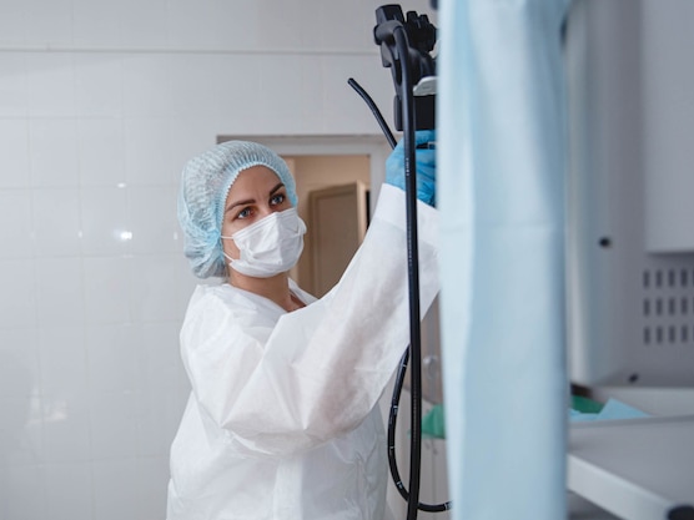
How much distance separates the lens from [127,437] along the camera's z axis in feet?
7.99

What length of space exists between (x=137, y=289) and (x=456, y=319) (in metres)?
2.09

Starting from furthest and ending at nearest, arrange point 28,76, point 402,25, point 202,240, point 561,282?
point 28,76
point 202,240
point 402,25
point 561,282

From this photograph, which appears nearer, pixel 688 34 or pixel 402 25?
pixel 688 34

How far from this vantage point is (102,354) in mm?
2424

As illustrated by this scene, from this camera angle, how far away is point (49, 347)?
94.2 inches

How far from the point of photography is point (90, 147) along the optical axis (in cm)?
240

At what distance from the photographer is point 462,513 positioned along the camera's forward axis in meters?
0.52

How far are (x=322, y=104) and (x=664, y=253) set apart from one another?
7.09 ft

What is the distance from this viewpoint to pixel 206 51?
247 centimetres

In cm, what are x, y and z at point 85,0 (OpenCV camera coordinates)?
(-91, -91, 241)

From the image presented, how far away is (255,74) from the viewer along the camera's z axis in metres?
2.51

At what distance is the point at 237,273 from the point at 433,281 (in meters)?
0.72

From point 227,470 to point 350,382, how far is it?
0.42 metres

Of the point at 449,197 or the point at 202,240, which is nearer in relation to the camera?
the point at 449,197

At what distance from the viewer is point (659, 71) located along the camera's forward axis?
495 mm

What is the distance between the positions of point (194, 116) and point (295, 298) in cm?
111

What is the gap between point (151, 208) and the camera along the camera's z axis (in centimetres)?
244

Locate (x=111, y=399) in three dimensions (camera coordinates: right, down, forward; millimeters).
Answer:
(-829, 492, 2433)

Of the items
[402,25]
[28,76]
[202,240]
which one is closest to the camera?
[402,25]

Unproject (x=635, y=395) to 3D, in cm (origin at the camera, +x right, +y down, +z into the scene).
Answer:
(75, 35, 181)

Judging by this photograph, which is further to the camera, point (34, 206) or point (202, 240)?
point (34, 206)

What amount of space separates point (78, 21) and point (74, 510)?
171 cm
